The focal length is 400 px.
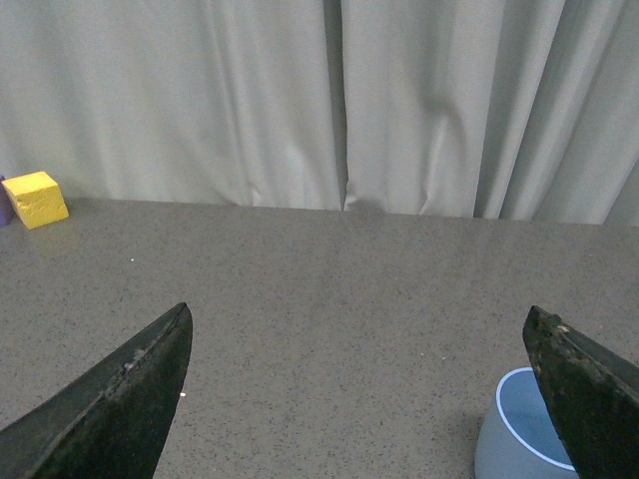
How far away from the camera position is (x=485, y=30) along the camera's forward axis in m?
0.535

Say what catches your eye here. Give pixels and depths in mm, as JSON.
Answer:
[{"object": "yellow block", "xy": [35, 199], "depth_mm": 596}, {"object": "cup", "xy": [518, 439], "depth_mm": 254}]

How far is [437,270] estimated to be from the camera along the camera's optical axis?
57.1 centimetres

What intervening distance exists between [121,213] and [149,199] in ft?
0.179

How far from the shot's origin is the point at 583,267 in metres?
0.603

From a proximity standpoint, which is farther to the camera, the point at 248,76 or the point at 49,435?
the point at 248,76

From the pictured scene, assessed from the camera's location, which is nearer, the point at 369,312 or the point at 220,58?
the point at 369,312

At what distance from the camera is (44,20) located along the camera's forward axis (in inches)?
21.42

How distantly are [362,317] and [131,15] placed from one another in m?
0.509

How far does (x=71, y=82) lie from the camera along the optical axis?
588mm

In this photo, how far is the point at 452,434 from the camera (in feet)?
1.168

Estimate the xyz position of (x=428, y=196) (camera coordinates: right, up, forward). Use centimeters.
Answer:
(18.8, 8.4, 68.3)

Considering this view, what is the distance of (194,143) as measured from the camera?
64.1cm

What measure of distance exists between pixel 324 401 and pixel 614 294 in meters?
0.447

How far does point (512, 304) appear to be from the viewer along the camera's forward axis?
51.9cm

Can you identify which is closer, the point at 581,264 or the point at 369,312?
the point at 369,312

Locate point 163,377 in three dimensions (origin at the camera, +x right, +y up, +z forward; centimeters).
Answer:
(-3.2, -2.7, 8.2)

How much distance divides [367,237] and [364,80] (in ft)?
0.774
